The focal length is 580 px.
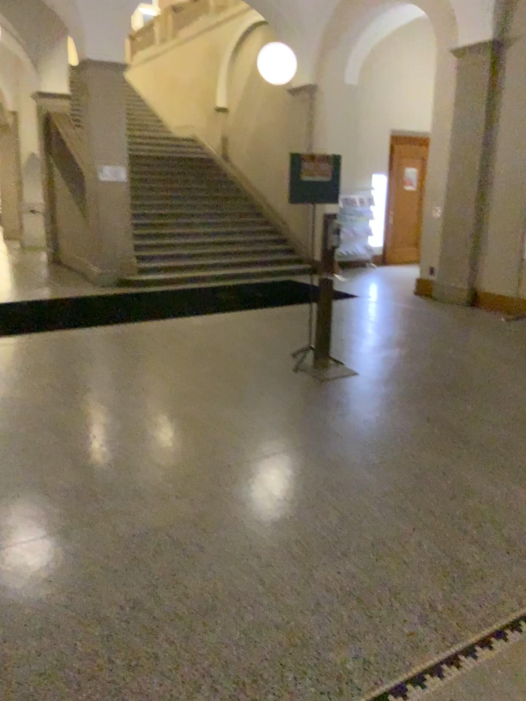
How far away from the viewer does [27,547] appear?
256cm

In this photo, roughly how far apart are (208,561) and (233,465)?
920mm

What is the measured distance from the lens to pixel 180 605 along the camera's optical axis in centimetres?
222

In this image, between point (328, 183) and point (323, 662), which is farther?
point (328, 183)

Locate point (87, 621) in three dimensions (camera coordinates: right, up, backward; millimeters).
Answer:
(-634, -1016, -2127)

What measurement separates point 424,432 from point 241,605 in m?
2.05

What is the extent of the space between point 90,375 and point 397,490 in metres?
2.91

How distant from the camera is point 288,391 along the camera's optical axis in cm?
462

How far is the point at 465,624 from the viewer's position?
215 cm

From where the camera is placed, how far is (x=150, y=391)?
4598 mm

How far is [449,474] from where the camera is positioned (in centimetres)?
331

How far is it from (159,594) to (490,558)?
142 cm

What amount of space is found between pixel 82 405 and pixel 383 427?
2.17m

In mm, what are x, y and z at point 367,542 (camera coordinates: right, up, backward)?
(477, -904, -2648)

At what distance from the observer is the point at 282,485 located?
3164 millimetres

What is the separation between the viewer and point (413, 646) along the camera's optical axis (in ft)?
6.68

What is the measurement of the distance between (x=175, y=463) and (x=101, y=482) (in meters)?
0.44

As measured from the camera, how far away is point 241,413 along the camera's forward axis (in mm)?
4176

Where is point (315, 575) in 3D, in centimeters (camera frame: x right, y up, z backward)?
(22, -96, -241)
